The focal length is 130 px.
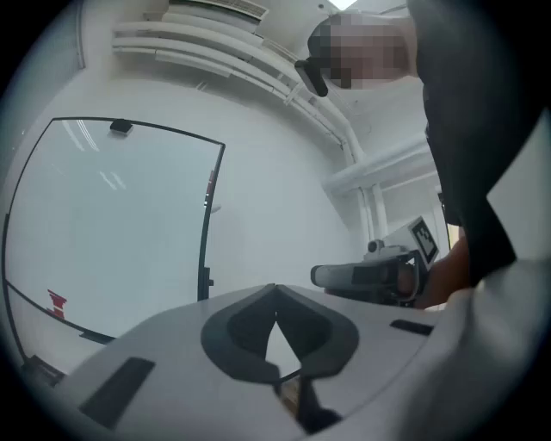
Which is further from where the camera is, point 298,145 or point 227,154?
point 298,145

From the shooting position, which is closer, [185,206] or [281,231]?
[185,206]

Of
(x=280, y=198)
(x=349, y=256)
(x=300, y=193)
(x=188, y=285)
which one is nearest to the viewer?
(x=188, y=285)

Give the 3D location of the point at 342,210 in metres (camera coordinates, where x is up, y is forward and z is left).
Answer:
(0.138, 1.670, -0.915)

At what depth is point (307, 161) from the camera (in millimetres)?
1459

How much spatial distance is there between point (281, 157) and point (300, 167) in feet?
0.79

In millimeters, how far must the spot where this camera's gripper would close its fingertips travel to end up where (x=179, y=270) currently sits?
478

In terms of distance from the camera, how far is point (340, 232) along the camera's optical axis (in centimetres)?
154.9

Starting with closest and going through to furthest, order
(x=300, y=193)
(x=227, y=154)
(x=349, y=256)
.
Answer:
1. (x=227, y=154)
2. (x=300, y=193)
3. (x=349, y=256)

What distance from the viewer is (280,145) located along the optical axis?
1262 mm

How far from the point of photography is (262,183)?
1.05m

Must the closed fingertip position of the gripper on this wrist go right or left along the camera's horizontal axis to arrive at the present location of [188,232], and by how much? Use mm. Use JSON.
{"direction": "left", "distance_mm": 342}

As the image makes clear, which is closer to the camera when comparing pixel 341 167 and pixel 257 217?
pixel 257 217

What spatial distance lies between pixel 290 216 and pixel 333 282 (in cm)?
103.3

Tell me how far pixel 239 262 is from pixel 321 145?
192.7 cm

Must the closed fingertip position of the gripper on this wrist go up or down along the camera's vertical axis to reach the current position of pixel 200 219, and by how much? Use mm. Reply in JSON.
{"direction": "up", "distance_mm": 59}

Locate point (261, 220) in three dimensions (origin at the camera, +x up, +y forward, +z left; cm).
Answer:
(-0.3, 98.1, 10.9)

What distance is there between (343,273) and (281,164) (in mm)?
1243

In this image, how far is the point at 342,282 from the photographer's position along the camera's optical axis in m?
0.12

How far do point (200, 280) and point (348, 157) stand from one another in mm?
1951

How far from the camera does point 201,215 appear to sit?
48.1cm

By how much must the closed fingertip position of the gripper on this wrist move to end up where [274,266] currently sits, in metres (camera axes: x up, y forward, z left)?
(-0.299, 0.853, 0.019)

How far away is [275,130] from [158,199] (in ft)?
4.40

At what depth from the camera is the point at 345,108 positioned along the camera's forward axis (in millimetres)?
1342

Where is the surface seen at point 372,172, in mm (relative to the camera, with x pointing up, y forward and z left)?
(460, 1037, -927)

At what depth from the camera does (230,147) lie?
0.95 meters

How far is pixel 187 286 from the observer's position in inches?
15.63
